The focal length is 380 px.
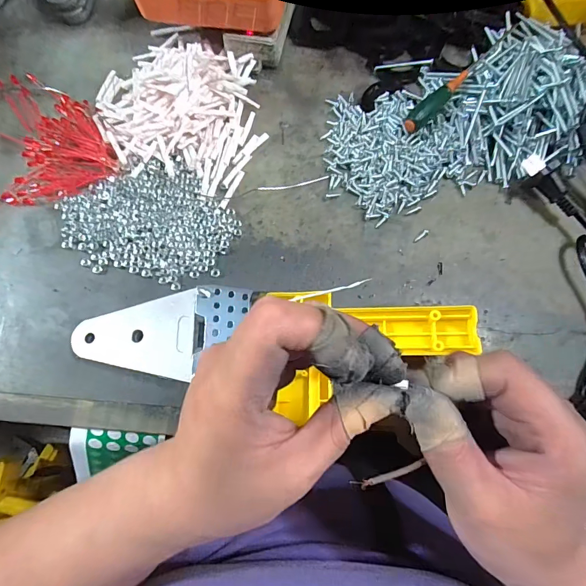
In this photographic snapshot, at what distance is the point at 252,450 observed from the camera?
146mm

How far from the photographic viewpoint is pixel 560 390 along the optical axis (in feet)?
0.930

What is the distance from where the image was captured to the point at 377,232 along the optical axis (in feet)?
1.043

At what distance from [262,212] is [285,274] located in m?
0.058

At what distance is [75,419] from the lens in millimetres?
276

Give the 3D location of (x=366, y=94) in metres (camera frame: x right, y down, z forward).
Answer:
(0.069, -0.185, 0.351)

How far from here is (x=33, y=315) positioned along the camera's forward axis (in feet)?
0.963

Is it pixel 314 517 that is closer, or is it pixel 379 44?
pixel 314 517

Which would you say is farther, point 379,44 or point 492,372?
point 379,44

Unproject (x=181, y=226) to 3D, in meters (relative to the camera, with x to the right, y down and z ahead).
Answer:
(-0.091, -0.055, 0.308)

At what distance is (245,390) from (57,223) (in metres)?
0.269

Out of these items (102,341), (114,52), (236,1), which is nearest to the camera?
(102,341)

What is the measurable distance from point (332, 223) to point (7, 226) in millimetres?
269

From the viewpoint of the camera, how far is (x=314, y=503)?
0.964 feet

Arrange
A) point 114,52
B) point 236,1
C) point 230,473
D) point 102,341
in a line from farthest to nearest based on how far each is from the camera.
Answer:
point 114,52, point 236,1, point 102,341, point 230,473

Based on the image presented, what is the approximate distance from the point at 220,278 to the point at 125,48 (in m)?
0.250

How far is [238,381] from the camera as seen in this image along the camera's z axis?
13.1cm

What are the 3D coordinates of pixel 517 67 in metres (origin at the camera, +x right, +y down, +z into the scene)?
(0.201, -0.201, 0.335)

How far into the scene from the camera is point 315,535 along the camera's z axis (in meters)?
0.284

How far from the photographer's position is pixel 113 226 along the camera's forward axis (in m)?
0.309

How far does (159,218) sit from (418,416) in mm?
249

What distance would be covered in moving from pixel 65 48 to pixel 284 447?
0.418 metres

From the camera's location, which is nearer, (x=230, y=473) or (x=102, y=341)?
(x=230, y=473)
